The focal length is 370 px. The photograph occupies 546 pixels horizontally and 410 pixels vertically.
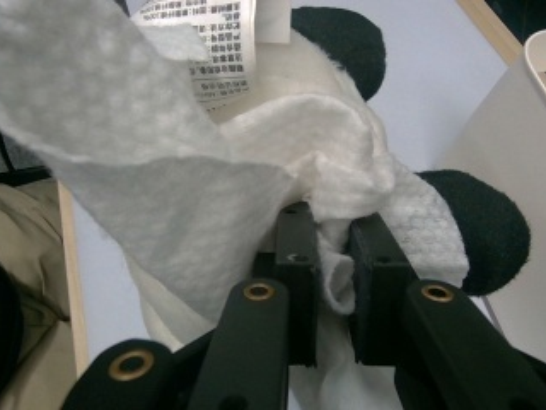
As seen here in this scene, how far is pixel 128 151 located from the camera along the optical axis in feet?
0.231

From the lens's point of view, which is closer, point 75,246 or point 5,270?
point 75,246

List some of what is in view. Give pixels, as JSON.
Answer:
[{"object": "white wipe", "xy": [183, 187]}, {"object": "printed label", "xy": [209, 43]}]

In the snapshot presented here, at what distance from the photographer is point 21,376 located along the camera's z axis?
358mm

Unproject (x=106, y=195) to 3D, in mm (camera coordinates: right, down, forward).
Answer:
(-30, -2, 69)

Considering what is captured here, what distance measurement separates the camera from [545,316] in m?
0.243

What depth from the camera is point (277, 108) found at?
0.086 m

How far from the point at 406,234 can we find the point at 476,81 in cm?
42.1

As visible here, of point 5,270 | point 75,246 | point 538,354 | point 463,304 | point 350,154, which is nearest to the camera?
point 463,304

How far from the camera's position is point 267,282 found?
0.233 ft

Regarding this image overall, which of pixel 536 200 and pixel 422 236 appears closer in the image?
pixel 422 236

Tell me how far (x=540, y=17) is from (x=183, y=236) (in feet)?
5.871

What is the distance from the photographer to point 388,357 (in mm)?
76

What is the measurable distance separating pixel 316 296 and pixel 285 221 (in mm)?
21

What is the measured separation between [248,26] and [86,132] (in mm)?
47

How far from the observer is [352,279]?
87 millimetres

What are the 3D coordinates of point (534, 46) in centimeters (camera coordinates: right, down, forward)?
(17.8, -10.7, 24.2)

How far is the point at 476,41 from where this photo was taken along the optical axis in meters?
0.466
